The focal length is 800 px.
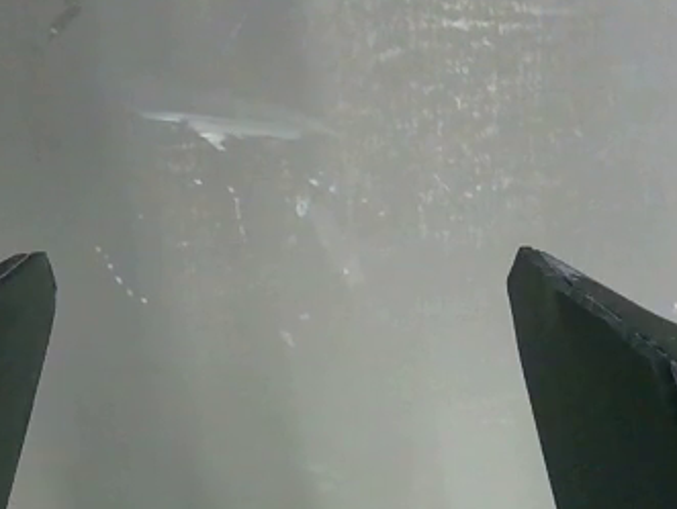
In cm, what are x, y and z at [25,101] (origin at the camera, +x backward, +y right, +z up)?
(-25.2, -10.3, 5.0)

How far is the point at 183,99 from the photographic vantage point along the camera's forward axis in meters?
0.266

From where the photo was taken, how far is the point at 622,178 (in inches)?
12.85

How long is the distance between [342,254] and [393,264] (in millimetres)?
21

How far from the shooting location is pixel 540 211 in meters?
0.322

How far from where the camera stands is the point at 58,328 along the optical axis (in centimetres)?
28.5

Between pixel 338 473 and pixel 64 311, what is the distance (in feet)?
0.439

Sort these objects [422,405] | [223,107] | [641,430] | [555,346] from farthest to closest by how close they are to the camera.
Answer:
[422,405]
[223,107]
[555,346]
[641,430]

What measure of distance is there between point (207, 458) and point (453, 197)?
0.462 feet

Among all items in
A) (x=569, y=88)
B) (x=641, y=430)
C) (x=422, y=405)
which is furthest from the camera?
(x=422, y=405)

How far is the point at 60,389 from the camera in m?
0.294

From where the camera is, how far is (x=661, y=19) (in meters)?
0.305

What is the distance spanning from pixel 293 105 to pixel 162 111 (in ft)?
0.150

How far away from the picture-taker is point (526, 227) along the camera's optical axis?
323 mm

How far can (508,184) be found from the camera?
1.028ft

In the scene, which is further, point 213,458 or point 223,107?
point 213,458

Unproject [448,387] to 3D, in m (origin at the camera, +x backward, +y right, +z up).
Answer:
(-0.341, 0.045, -0.054)

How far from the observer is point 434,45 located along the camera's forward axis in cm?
28.4

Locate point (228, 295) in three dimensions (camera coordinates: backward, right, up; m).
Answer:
(-0.298, -0.041, -0.015)

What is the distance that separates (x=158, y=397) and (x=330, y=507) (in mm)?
93

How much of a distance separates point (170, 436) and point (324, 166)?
4.77 inches

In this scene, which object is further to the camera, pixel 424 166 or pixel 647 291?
pixel 647 291

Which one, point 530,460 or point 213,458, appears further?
point 530,460
